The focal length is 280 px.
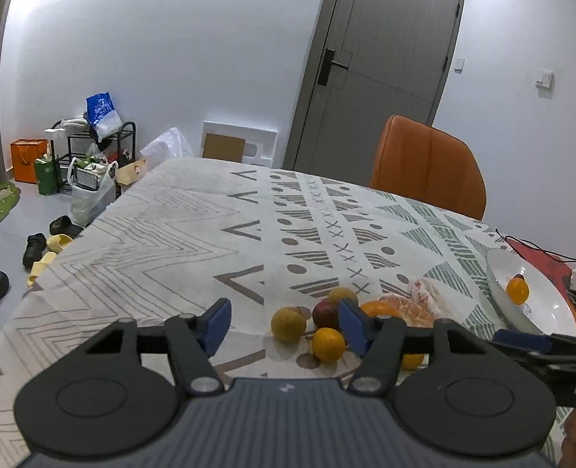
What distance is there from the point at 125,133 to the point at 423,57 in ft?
6.424

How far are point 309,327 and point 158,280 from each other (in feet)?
0.426

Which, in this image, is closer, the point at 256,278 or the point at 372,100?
the point at 256,278

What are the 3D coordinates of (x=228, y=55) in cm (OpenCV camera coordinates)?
(-33.9, -103.3, 133.1)

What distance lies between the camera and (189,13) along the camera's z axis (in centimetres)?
115.5

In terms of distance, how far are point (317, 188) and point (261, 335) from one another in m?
0.308

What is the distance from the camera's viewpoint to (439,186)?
79.2 centimetres

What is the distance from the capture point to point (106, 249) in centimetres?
22.3

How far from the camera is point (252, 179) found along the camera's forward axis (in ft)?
1.411

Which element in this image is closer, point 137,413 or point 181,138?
point 137,413

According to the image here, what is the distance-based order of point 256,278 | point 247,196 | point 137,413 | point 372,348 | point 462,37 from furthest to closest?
point 462,37 → point 247,196 → point 256,278 → point 372,348 → point 137,413

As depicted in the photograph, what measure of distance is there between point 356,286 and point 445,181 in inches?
28.57

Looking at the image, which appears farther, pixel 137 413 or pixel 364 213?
pixel 364 213

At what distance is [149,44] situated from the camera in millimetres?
1228

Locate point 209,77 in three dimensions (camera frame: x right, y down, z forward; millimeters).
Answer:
(-462, -923, 1393)

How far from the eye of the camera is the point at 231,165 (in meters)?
0.466

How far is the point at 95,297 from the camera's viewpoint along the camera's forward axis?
176 mm

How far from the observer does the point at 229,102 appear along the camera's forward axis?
1.489 meters

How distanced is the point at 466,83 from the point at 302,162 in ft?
3.825

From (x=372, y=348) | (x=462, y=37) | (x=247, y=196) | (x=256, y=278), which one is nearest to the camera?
(x=372, y=348)

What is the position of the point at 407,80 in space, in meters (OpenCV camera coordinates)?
(0.746, -0.961, 1.421)

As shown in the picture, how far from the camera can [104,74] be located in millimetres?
1277

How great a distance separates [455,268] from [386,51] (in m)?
1.558
